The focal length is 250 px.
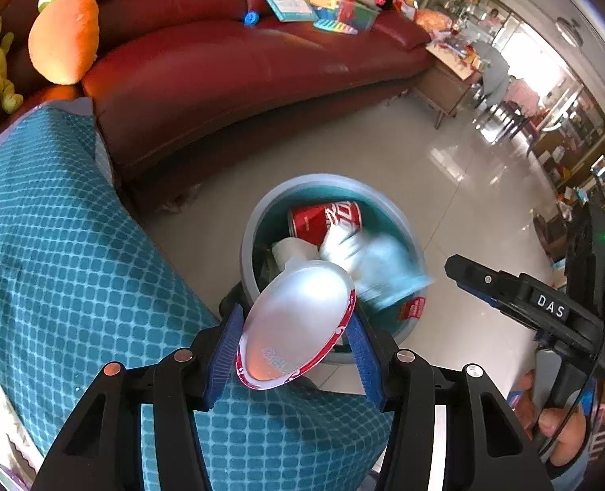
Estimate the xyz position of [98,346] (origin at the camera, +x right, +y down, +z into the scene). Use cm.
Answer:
(-14.2, 7.1, 11.8)

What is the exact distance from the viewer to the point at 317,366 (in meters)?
0.619

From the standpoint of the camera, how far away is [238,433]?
0.407 feet

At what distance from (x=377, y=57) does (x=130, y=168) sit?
3.251 feet

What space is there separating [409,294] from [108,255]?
12.96 inches

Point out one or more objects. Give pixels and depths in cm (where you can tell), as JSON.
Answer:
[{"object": "red can", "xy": [323, 222], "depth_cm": 31.3}, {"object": "bag", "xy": [379, 264]}, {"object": "grey-blue trash bin", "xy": [255, 236], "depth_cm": 26.6}, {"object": "white oval cup", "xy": [299, 308], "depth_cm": 11.5}]

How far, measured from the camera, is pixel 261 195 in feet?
2.653

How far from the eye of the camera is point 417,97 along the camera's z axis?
1.644 meters

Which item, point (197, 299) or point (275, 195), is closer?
point (197, 299)

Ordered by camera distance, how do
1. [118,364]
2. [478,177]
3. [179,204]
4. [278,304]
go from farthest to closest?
[478,177] → [179,204] → [278,304] → [118,364]

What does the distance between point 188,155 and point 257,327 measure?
0.516 metres

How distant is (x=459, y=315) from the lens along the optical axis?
0.827 m

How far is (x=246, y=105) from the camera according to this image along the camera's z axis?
1.570 feet

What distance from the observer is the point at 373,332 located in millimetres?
90

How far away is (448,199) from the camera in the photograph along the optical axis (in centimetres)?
111.3

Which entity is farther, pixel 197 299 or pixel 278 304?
pixel 197 299

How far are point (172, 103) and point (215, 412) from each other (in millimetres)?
486

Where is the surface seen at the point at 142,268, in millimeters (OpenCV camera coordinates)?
(-121, 17, 159)
